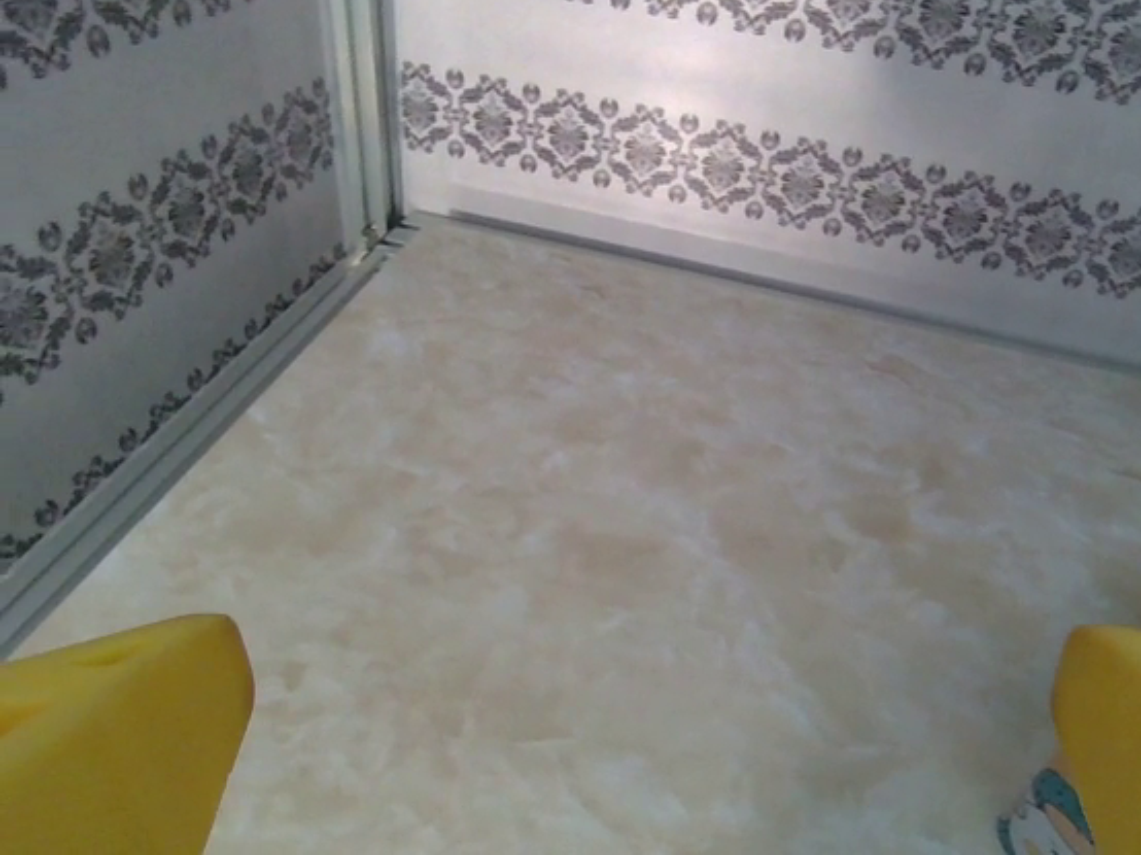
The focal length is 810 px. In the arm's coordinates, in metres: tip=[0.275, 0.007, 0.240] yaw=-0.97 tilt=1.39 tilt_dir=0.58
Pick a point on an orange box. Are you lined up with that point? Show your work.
Orange box: at (1045, 823)
Going straight down, the gripper lands: below the image
Error right in the image ≈ 0.170 m
Error up in the image ≈ 0.081 m
Image right, in the arm's axes = (cos(yaw), sin(yaw)) = (cos(-0.97), sin(-0.97)) = (0.565, -0.825)
Image up, in the arm's axes = (-sin(yaw), cos(yaw)) = (0.825, 0.565)
Move = error right × image right + error up × image up = 0.170 × (0.565, -0.825) + 0.081 × (0.825, 0.565) = (0.163, -0.094) m
Target = tip + move = (0.275, 0.007) + (0.163, -0.094) = (0.438, -0.087) m
Distance to move = √(0.163² + (-0.094)²) = 0.188 m
Lined up (within 0.02 m)? 0.188 ≥ 0.02, so no
